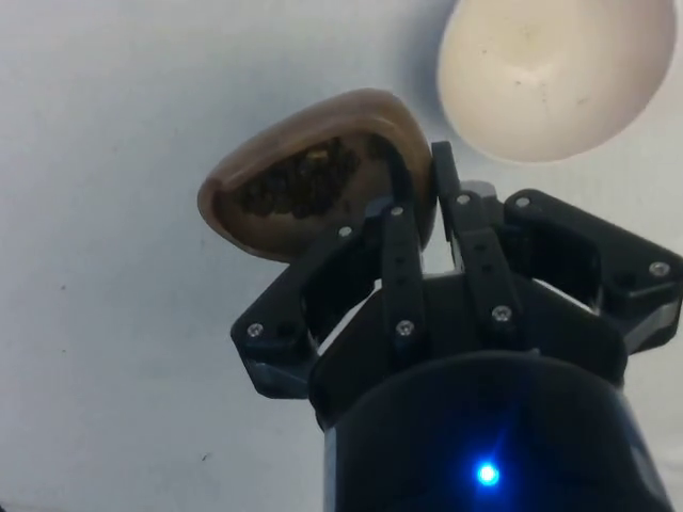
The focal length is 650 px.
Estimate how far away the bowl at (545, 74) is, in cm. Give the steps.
Real size ~ 12.4 cm
Edges: (438, 81), (662, 81)
Size in pixels = 662 - 438 = 224 px
Depth = focal length * real size / size in pixels = 650 * 12.4 / 224 = 36.0 cm
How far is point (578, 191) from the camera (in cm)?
42.9
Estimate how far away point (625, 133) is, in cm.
40.5
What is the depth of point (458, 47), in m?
0.357
